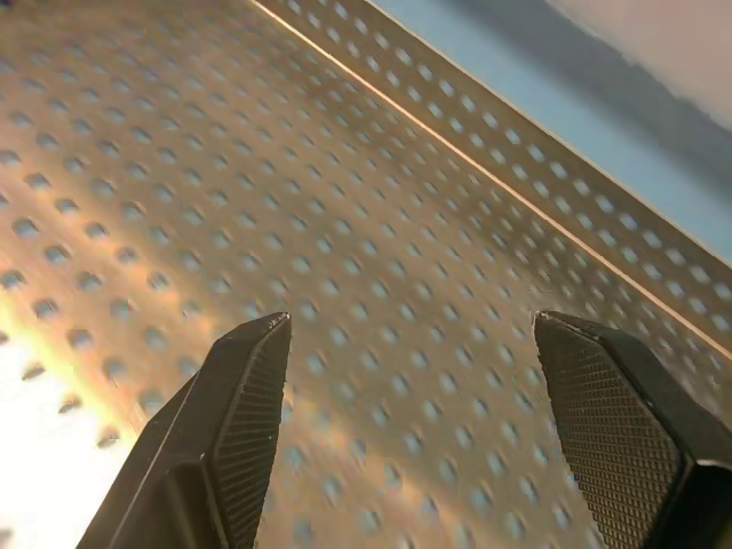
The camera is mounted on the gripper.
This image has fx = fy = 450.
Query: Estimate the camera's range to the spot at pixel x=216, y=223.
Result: 0.229 metres
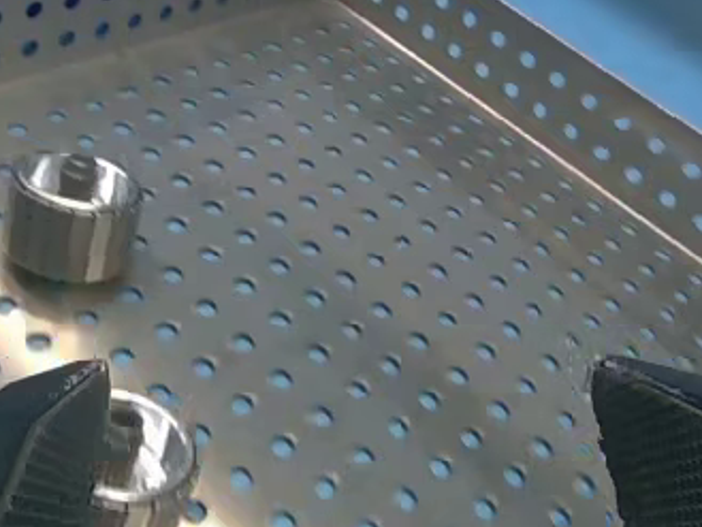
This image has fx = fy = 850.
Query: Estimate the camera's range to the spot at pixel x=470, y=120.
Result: 0.372 metres
